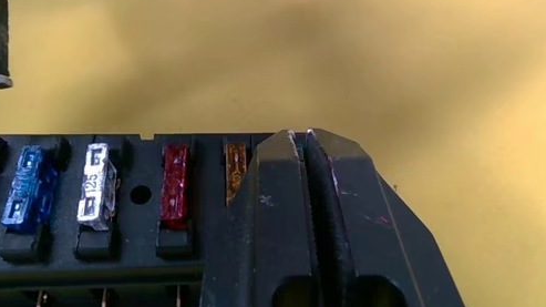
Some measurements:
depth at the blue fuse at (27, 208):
99 millimeters.
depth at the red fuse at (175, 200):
104 millimeters.
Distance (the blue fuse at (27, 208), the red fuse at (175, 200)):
34 millimeters.
